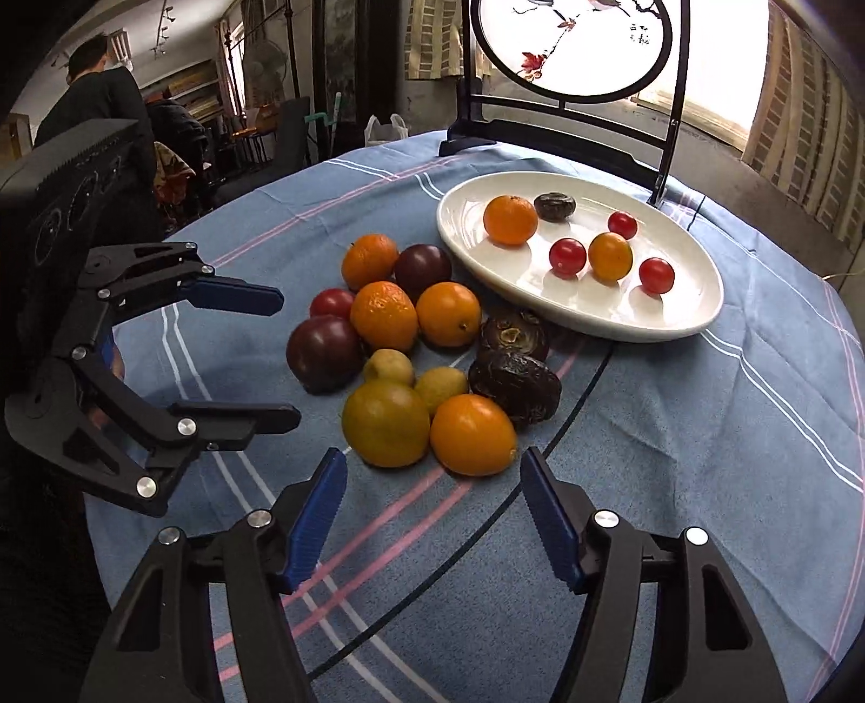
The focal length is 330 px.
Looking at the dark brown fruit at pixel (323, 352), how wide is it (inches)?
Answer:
1.6 inches.
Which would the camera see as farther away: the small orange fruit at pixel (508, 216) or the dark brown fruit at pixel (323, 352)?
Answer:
The small orange fruit.
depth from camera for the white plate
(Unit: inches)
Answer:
8.2 inches.
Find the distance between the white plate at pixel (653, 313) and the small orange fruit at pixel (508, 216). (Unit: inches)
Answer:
5.3 inches.
